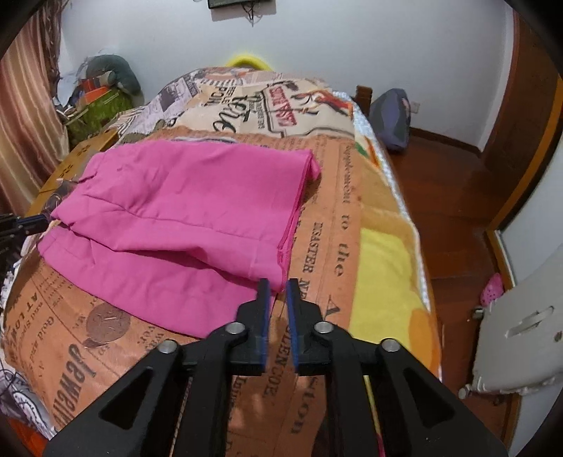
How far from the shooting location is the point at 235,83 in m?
0.57

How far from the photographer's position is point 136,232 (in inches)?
6.90

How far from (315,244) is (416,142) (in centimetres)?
168.3

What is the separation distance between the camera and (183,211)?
0.693ft

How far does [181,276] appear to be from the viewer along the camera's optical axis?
160 mm

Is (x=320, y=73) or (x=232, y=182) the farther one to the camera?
(x=320, y=73)

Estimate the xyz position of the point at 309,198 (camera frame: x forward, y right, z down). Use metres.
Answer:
(0.265, 0.042, -0.043)

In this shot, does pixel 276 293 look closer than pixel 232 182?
Yes

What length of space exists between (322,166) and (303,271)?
6.80 inches

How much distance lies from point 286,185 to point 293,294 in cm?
15.4

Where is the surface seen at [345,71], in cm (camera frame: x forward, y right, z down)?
(110.3, 47.3, -108.4)

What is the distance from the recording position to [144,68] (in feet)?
3.55

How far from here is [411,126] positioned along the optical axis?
4.368ft

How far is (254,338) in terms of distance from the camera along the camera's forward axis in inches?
2.98

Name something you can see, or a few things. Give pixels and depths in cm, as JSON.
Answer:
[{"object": "bedspread", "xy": [330, 218], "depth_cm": 23.8}]

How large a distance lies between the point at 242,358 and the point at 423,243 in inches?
40.25

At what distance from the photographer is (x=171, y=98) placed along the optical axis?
0.57m

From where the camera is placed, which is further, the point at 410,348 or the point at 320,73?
the point at 320,73
